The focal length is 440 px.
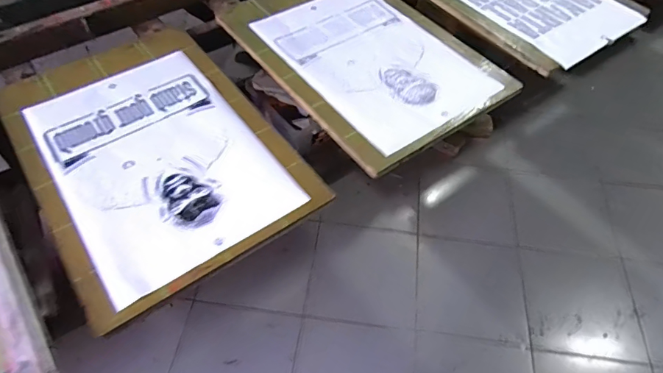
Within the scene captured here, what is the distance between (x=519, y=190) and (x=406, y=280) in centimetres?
72.7

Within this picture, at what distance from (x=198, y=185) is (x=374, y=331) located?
40.58 inches

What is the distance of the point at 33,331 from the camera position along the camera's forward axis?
548mm

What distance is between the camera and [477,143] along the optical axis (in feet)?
6.577

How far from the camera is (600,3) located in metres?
1.097

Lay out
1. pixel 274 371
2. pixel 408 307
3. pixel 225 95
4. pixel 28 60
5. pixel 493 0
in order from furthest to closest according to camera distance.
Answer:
1. pixel 408 307
2. pixel 274 371
3. pixel 493 0
4. pixel 28 60
5. pixel 225 95

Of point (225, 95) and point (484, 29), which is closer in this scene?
point (225, 95)

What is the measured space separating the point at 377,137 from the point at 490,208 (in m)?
1.331

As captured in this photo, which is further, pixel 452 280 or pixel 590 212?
pixel 590 212

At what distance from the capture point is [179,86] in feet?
2.897

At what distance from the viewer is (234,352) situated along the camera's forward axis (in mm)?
1408

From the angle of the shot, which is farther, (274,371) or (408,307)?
(408,307)

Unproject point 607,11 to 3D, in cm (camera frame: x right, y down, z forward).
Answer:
(67.0, -42.4, 107.6)

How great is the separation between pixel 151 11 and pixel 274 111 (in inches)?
25.34

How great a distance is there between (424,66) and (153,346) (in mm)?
1172

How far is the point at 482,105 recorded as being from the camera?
2.870 feet

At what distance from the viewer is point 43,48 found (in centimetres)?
94.2

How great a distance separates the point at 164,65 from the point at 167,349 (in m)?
0.935

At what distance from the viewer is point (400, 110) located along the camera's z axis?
859 millimetres

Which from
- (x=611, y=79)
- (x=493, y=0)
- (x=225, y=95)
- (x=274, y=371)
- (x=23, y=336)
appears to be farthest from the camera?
(x=611, y=79)

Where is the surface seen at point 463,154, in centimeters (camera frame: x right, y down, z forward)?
(59.7, -14.5, 198.3)

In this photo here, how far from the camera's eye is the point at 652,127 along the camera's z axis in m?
2.169

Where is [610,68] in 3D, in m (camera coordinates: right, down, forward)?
(1.442, -0.606, 2.278)
